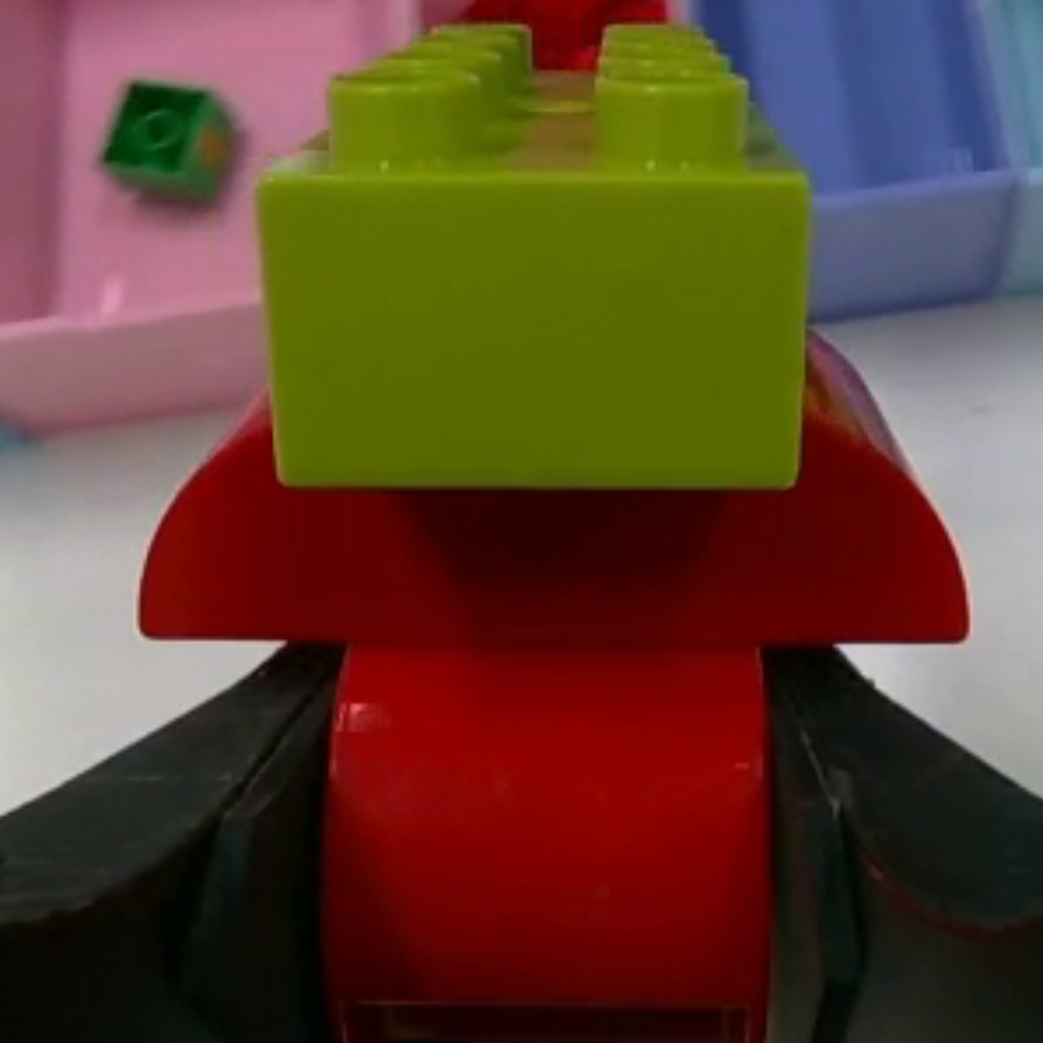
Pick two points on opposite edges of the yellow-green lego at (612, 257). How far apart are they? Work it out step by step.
Physical span ≈ 3.1 cm
Endpoints: (260, 257), (806, 257)
Apparent span = 806 - 260 = 546 px
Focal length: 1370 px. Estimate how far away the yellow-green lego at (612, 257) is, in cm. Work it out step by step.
Distance = focal length * physical span / apparent span = 1370 * 3.1 / 546 = 7.8 cm
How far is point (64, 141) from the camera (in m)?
0.46
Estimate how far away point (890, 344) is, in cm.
39.4
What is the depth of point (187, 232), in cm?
43.9
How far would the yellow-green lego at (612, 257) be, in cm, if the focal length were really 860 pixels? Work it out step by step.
Distance = focal length * physical span / apparent span = 860 * 3.1 / 546 = 4.9 cm
